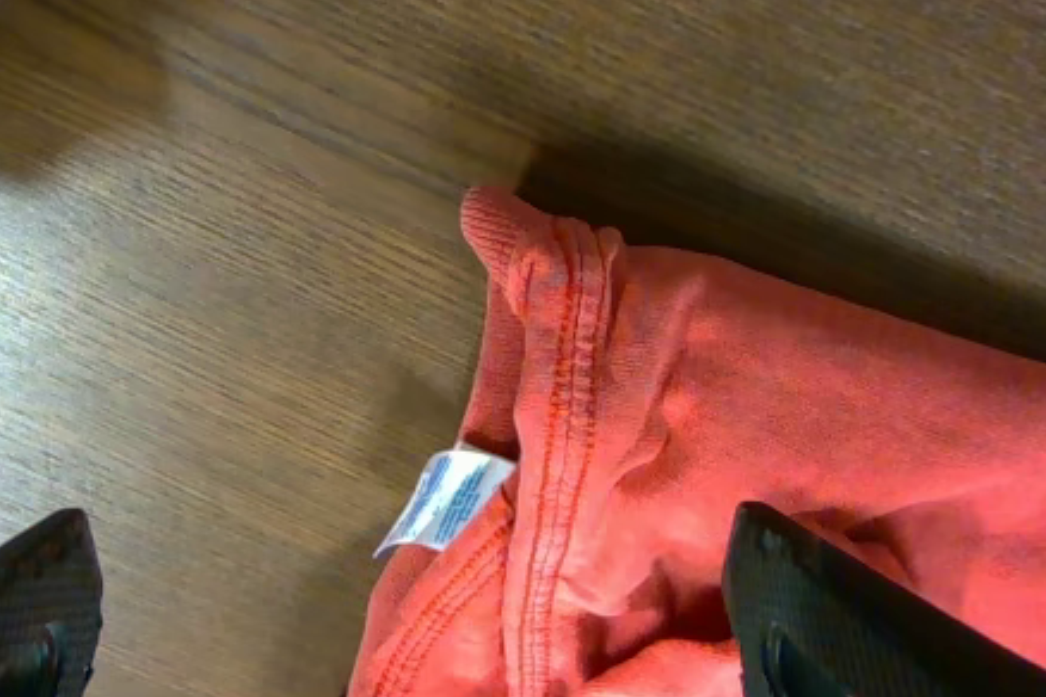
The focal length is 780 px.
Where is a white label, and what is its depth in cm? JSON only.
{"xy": [445, 500], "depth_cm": 16.9}
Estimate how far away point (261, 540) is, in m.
0.216
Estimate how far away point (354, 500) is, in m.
0.207
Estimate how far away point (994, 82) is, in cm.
15.2
